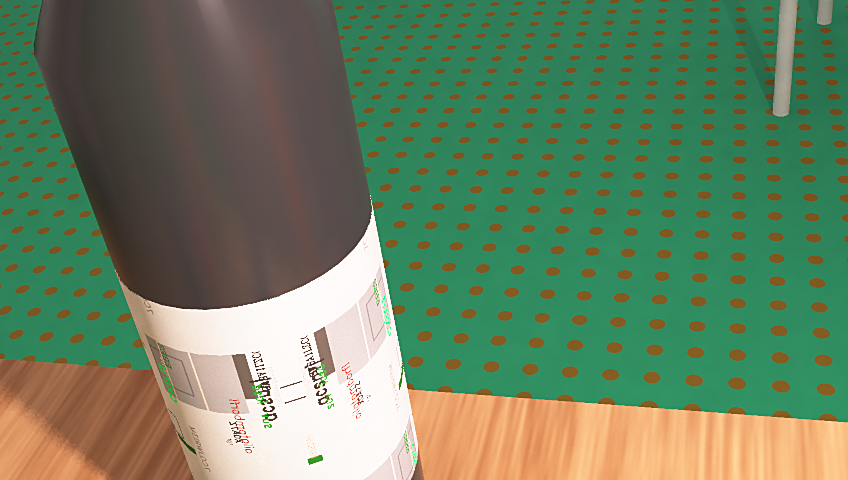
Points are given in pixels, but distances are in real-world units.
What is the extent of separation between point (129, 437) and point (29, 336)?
1.256 m

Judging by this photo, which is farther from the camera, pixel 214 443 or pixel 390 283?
pixel 390 283

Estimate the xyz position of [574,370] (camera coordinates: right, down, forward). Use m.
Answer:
(0.204, 0.177, 1.450)

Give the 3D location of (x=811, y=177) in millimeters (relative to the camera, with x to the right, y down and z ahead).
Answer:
(631, -102, 1741)

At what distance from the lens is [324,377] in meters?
0.351

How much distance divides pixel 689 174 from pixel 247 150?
5.177 feet

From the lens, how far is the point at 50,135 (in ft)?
7.264

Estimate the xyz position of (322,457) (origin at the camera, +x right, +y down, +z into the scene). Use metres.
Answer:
(-0.035, 0.075, 0.368)

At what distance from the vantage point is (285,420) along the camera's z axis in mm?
354

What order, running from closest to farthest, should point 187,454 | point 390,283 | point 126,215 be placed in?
point 126,215 → point 187,454 → point 390,283

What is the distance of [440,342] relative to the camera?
1.532m

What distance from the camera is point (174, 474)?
486 millimetres

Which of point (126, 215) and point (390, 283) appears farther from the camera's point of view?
point (390, 283)

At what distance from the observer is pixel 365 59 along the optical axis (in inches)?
90.94

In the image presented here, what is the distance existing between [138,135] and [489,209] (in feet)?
4.948

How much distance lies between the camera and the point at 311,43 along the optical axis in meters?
0.300

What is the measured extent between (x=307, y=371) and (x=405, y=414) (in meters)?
0.067

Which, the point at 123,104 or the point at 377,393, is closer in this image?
the point at 123,104

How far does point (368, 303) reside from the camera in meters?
0.356

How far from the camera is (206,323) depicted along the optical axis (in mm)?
329

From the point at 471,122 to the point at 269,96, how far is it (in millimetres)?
1751

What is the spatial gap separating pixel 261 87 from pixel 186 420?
0.439 ft

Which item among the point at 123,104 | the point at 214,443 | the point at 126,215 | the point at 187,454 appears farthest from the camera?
the point at 187,454
